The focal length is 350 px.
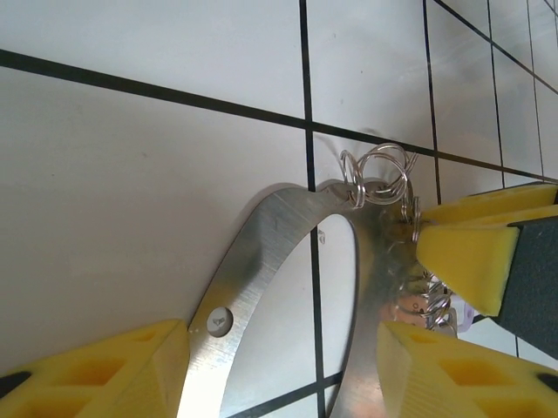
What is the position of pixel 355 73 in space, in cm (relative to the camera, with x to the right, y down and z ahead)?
(3.6, -6.3, 15.8)

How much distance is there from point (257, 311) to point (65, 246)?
0.061 metres

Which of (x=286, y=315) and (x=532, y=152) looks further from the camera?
(x=532, y=152)

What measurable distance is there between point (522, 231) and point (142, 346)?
0.119m

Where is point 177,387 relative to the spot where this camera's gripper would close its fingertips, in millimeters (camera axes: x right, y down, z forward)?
(-27, 11, -7)

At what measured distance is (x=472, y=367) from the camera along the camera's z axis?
0.072 meters

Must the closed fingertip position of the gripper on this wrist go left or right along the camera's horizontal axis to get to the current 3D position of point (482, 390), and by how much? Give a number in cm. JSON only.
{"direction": "right", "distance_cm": 3.4}

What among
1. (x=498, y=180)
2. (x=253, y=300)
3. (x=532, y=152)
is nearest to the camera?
(x=253, y=300)

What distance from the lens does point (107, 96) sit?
0.300ft

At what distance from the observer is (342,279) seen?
0.142 m

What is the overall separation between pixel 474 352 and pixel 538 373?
0.011 metres

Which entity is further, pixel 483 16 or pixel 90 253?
pixel 483 16

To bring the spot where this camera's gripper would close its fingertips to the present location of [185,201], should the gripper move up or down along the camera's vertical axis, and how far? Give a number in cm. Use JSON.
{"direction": "up", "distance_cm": 3.7}

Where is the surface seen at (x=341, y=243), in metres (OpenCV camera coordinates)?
(0.027, 0.013, 0.143)

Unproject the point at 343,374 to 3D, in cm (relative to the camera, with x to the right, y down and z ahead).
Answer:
(2.6, 6.6, 13.8)

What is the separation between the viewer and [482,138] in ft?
0.792

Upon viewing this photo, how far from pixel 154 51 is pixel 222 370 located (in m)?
0.098

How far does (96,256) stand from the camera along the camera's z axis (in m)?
0.087

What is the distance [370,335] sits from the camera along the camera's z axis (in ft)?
0.492

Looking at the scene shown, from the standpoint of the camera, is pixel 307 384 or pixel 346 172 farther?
pixel 346 172

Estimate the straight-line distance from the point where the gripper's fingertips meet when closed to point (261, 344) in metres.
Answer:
0.025

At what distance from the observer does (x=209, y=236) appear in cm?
10.7

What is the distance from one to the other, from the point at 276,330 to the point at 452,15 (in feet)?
0.765

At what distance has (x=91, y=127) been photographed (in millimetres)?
89

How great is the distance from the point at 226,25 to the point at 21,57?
0.062 metres

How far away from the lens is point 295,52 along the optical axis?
13.5 centimetres

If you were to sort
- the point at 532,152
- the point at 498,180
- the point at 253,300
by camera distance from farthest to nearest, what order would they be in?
1. the point at 532,152
2. the point at 498,180
3. the point at 253,300
